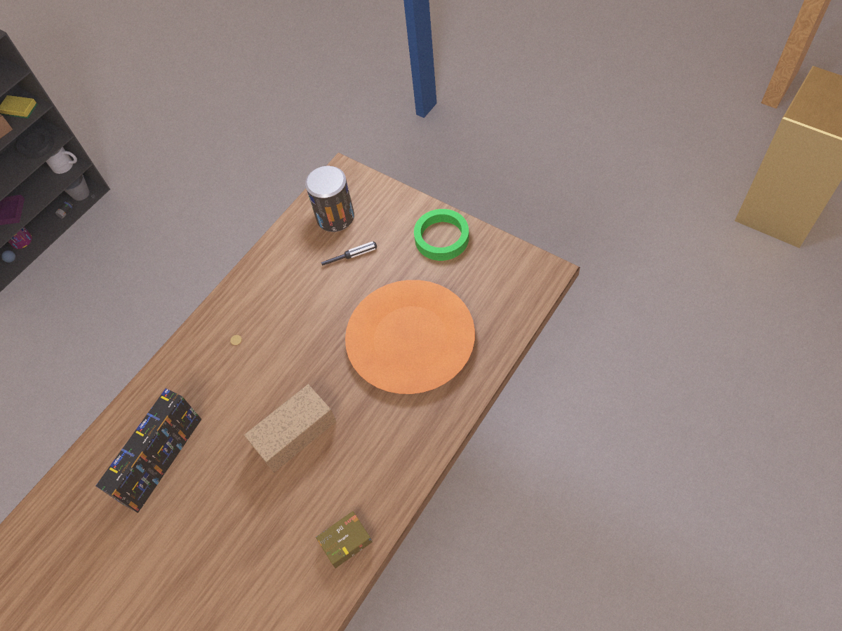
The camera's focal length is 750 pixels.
> I'm wondering how far the box located at (x=290, y=428) is from the plate located at (x=410, y=336).
roughly 0.9ft
> If I drew a straight line from pixel (x=650, y=226) to pixel (x=441, y=216), how long would it be?
roughly 4.4ft
> what is distance of pixel (x=298, y=416) to the camera
roughly 3.9ft
> Estimate how far from the lens the plate located at (x=410, y=336) is.
roughly 4.3ft
> Which is further into the scene, pixel (x=650, y=226) or the box located at (x=290, y=428)?
pixel (x=650, y=226)
> what is distance of pixel (x=574, y=42) to the camera
roughly 9.9ft
> How far off is pixel (x=528, y=477) from whoever took this picture?
roughly 7.0ft
